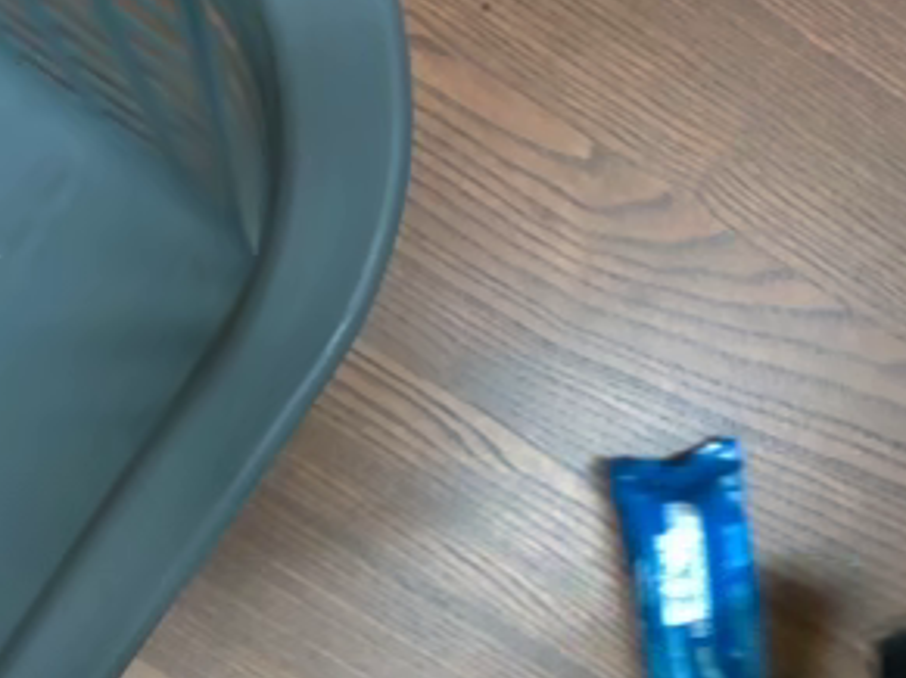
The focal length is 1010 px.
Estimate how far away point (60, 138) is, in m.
0.403
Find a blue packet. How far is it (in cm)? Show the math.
Pixel: (680, 496)
Endpoints: (648, 676), (763, 671)
Size in pixels = √((763 − 648)² + (676 − 671)²) = 115 px
True size ≈ 4.8 cm
Depth = focal length × true size / size in pixels = 1010 × 4.8 / 115 = 42.2 cm
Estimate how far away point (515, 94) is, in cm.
42.8
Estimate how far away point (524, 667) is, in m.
0.434
